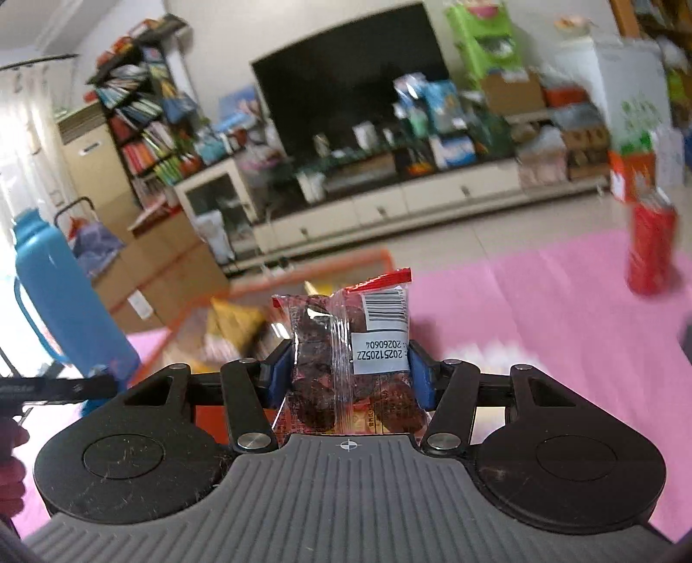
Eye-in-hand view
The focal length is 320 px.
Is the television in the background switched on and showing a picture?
No, its screen is dark.
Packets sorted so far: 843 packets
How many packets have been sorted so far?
So far, 843 packets have been sorted.
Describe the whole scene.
A black and grey gripper with blue pads holds a clear packet of dark, round items above a table with a pink cover. Also on the table are an orange-rimmed box holding more packets, a blue jug and a red can. Behind it is a cluttered living room with a television, a long white cabinet and a tall shelf of books.
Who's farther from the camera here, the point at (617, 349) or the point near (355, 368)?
The point at (617, 349)
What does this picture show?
It shows a gripper holding up a small see-through packet in a cluttered living room.
